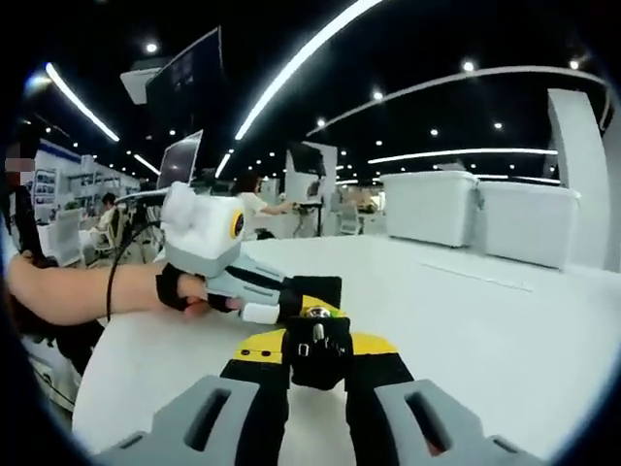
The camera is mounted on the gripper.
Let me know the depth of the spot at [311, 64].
2221 millimetres

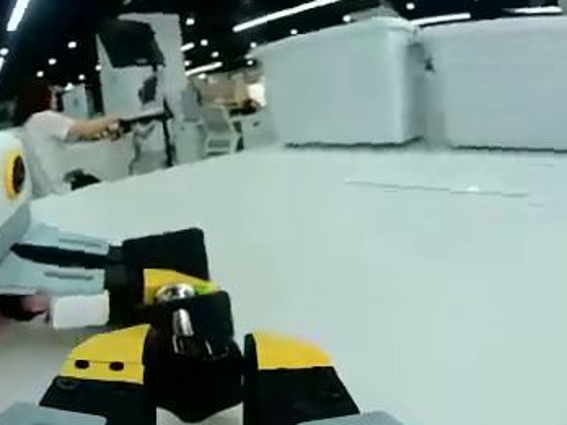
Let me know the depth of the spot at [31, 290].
132 millimetres

